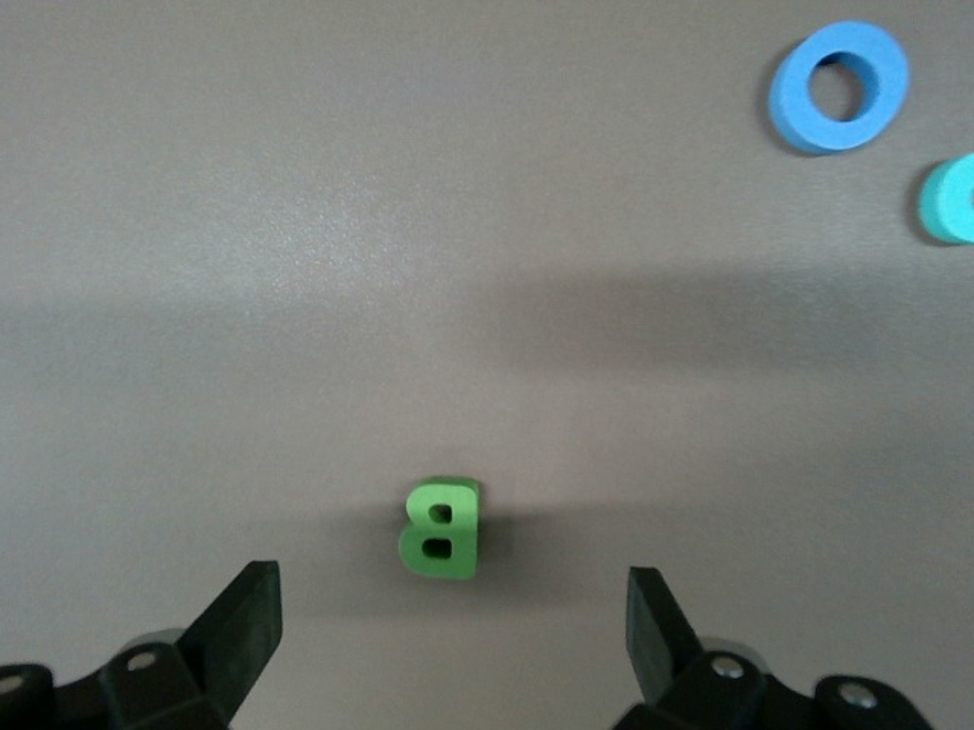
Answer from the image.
The fingertips would come level with the green letter after a forward move of 3 centimetres.
